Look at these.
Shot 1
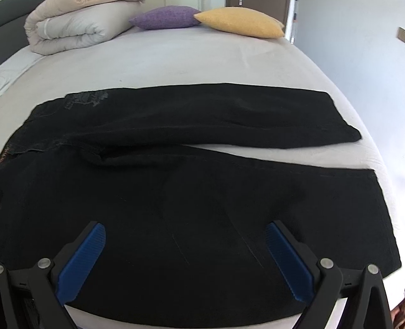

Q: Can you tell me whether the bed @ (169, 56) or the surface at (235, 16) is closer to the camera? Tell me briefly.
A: The bed @ (169, 56) sits closer.
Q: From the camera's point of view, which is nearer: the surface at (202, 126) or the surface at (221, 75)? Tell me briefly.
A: That's the surface at (202, 126).
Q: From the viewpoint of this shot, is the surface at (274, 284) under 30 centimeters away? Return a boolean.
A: True
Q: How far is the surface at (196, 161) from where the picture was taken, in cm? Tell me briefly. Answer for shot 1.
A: Depth: 26.0 centimeters.
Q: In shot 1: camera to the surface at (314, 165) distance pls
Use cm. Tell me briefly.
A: The surface at (314, 165) sits about 25.7 centimeters away.
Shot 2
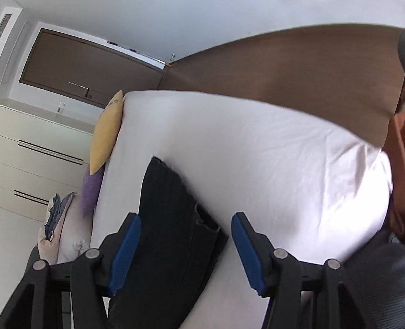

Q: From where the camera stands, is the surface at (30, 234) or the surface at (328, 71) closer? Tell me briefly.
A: The surface at (328, 71).
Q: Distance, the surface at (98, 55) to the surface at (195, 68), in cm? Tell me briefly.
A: roughly 171.4 centimeters
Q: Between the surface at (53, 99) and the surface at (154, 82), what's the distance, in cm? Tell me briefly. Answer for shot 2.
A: I'd say 164.2 centimeters.
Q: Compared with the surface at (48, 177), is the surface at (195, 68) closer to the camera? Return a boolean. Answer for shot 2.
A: True
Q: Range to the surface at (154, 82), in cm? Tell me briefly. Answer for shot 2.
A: Close to 283.2 centimeters.
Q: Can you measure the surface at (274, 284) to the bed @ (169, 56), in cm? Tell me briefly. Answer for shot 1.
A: I get 66.6 centimeters.
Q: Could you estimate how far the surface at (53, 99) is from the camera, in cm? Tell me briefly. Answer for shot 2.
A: I'd estimate 216.0 centimeters.
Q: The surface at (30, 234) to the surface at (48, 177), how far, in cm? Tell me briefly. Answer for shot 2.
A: My estimate is 95.3 centimeters.
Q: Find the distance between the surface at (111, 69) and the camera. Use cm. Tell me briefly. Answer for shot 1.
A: I'd estimate 52.8 centimeters.
